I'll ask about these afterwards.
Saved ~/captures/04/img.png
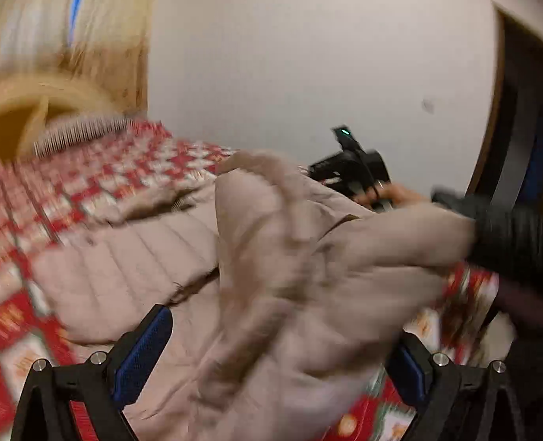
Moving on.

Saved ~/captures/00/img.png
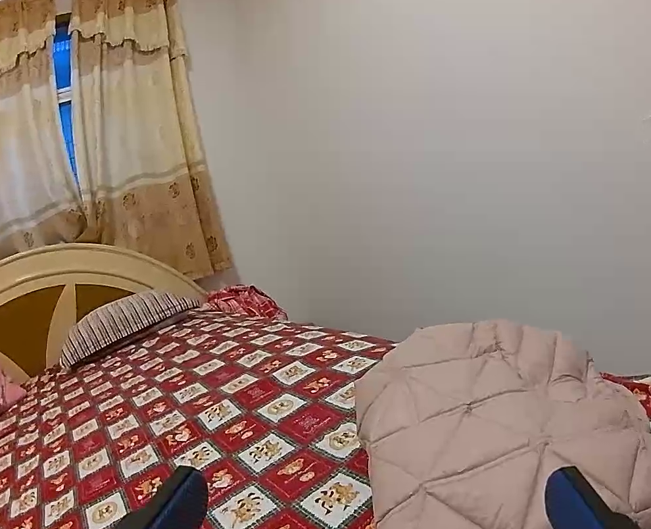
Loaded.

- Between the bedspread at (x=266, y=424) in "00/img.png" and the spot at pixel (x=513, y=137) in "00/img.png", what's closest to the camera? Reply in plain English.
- Pretty sure it's the bedspread at (x=266, y=424) in "00/img.png".
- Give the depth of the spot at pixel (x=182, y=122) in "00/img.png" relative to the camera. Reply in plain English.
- It's roughly 185.4 cm from the lens.
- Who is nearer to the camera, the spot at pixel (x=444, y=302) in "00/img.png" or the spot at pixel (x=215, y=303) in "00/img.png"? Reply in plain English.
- The spot at pixel (x=444, y=302) in "00/img.png", by the look of it.
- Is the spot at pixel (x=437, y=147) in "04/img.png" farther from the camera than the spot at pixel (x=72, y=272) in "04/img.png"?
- Yes
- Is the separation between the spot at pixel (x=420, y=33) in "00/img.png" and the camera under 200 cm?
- Yes
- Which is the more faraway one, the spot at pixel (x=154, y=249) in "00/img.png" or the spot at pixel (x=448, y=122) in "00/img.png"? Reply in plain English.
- The spot at pixel (x=154, y=249) in "00/img.png" is the more distant one.
